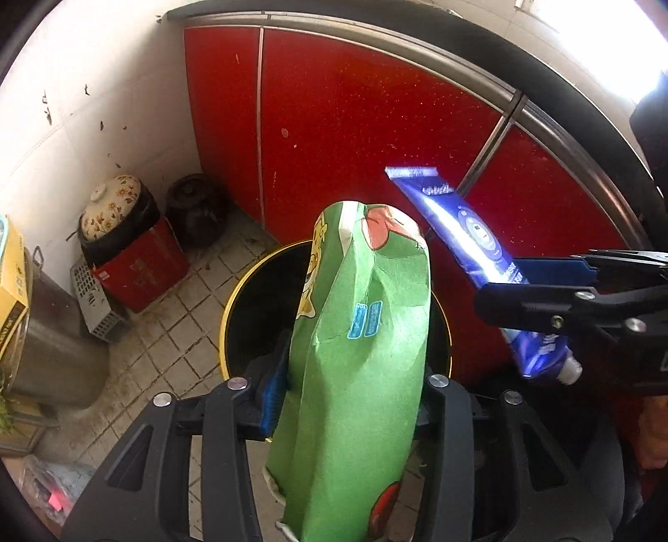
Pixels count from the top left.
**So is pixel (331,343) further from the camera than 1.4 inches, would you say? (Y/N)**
Y

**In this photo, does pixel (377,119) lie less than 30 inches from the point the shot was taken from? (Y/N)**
Y

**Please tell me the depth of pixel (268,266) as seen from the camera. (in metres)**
0.275

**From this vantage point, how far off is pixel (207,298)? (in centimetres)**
73.3

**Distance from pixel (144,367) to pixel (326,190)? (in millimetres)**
722

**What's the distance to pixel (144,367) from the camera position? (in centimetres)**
57.8

